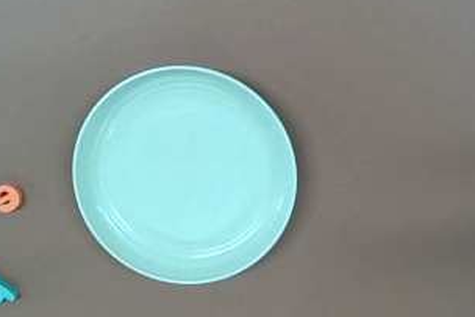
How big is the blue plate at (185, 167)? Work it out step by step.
Physical size ≈ 19.8 cm
Edge pixels: (72, 174), (296, 174)
Apparent size = 296 − 72 = 224 px
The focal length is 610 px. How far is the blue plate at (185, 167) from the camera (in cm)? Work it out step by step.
Distance = focal length × physical size ÷ apparent size = 610 × 19.8 ÷ 224 = 53.9 cm
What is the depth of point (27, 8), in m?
0.532
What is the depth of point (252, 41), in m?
0.531
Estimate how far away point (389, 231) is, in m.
0.565
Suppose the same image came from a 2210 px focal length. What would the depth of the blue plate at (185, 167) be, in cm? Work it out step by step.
Distance = focal length × physical size ÷ apparent size = 2210 × 19.8 ÷ 224 = 195.3 cm
